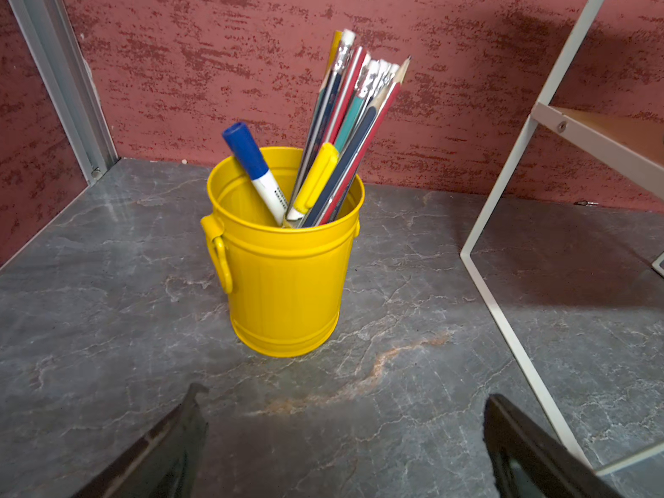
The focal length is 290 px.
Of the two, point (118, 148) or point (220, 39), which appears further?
point (118, 148)

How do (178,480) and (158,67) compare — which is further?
(158,67)

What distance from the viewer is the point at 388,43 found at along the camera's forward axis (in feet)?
1.16

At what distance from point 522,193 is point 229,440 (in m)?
0.56

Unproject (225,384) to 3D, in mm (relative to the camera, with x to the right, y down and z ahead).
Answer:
(-73, 87, 200)

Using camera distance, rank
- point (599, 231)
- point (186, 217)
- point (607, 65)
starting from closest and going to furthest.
point (186, 217)
point (607, 65)
point (599, 231)

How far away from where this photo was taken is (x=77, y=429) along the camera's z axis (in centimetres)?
17.2

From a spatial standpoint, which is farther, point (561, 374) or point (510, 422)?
point (561, 374)

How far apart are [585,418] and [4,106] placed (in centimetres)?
58.5

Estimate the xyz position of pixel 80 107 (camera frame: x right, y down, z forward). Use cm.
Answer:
(-30.5, -16.1, 36.0)

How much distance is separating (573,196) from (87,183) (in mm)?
795

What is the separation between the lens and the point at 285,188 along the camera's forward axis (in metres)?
0.22

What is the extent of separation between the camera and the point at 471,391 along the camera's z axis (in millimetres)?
216

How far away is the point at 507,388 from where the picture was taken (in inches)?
8.73

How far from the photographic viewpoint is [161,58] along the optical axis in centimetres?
35.8

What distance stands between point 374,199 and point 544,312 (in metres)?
0.23

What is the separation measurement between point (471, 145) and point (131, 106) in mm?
490

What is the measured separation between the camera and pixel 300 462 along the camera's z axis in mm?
173

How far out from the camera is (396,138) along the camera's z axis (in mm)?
431

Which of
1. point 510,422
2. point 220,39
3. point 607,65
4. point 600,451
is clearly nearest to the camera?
point 510,422

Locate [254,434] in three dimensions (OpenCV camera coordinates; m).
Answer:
(-0.048, 0.108, 0.180)

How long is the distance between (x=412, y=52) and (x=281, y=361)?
0.37 meters

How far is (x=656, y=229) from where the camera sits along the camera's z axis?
45.0 cm
